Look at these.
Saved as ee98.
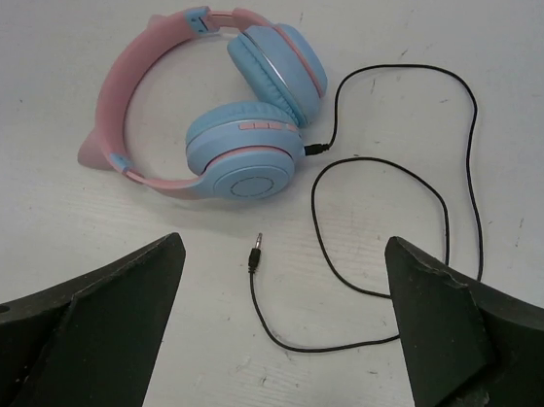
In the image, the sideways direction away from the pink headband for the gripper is right.
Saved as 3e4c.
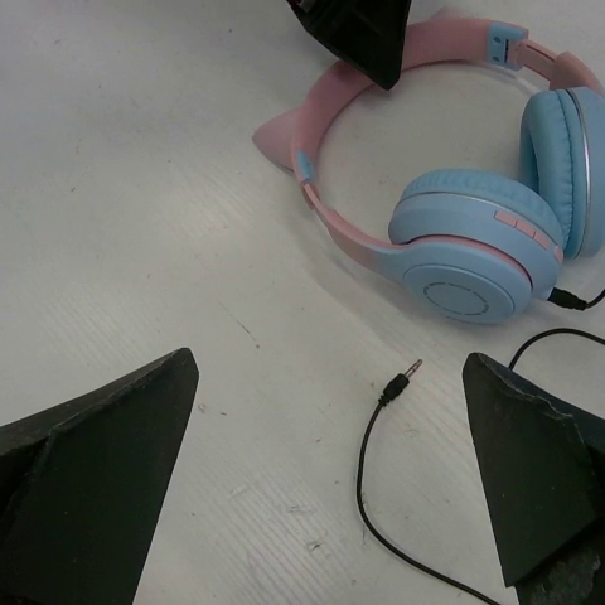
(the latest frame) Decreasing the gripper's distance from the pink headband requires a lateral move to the right.
